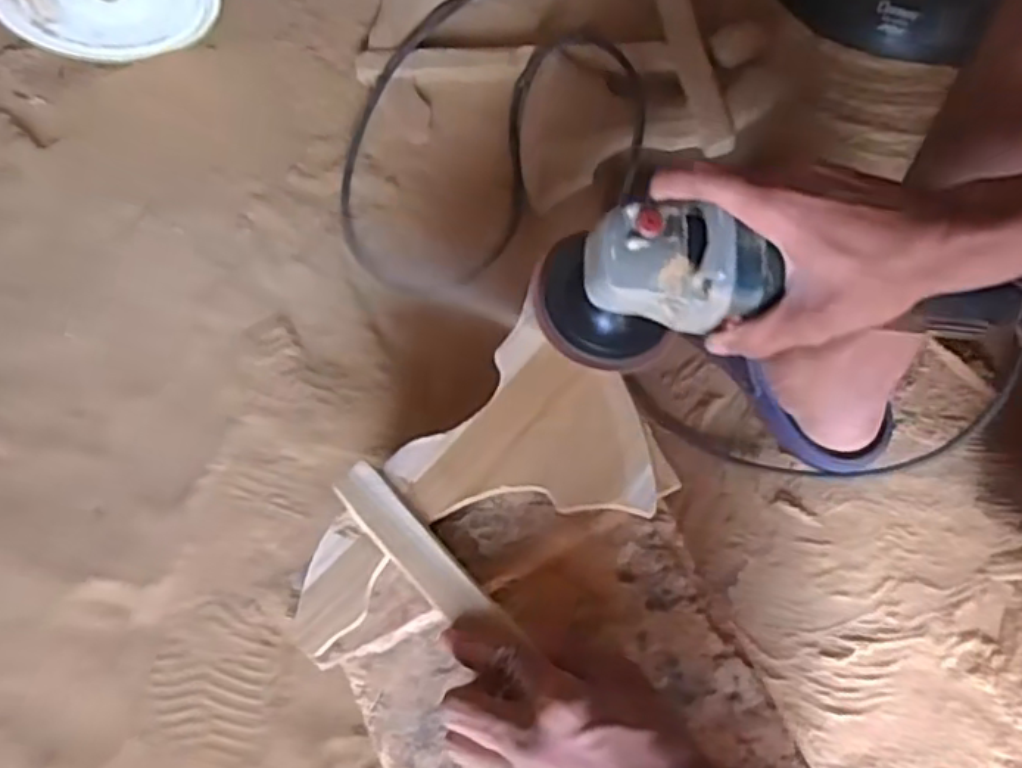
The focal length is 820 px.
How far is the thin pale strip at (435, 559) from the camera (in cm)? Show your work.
Opposite edges: (360, 460), (511, 633)
Physical size ≈ 12.8 cm
Apparent size = sqrt((511 - 360)^2 + (633 - 460)^2) = 230 px
Depth = focal length * physical size / apparent size = 820 * 12.8 / 230 = 45.6 cm
